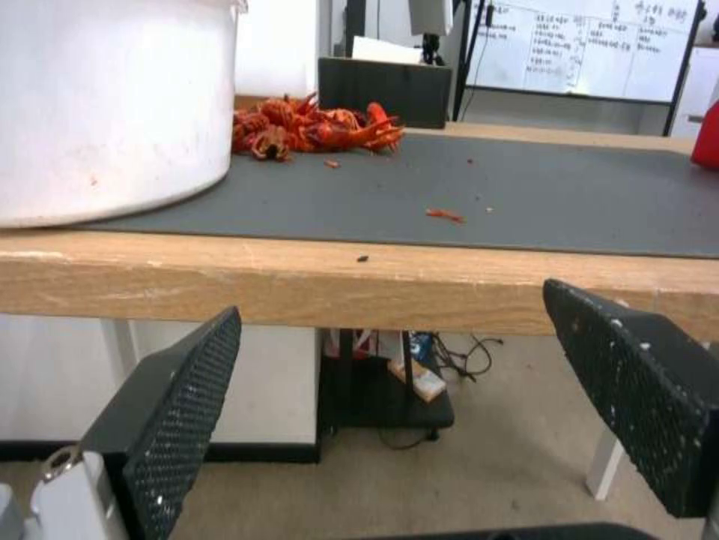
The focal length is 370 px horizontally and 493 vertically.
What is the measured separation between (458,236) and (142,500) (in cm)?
17.3

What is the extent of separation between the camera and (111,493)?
2.62 inches

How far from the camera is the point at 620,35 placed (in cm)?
238.8

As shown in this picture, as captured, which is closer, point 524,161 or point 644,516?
point 524,161

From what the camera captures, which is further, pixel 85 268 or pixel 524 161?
pixel 524 161

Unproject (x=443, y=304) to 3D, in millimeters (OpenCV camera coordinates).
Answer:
(39, 11, 169)

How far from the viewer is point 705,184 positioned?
38.0cm

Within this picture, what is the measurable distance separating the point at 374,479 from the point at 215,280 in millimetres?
991

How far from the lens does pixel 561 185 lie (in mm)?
324

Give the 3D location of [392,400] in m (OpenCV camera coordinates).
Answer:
(0.108, 0.315, 1.191)

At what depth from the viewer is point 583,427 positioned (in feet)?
4.065

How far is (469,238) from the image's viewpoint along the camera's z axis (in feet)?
0.666

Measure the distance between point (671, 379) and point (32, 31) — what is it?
21.1cm

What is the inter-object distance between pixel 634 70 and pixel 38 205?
10.557ft

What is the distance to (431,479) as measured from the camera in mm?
1045

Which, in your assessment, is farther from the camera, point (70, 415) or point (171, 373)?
point (70, 415)

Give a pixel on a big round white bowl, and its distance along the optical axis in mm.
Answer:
(105, 105), 159 mm

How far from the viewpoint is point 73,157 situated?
159mm
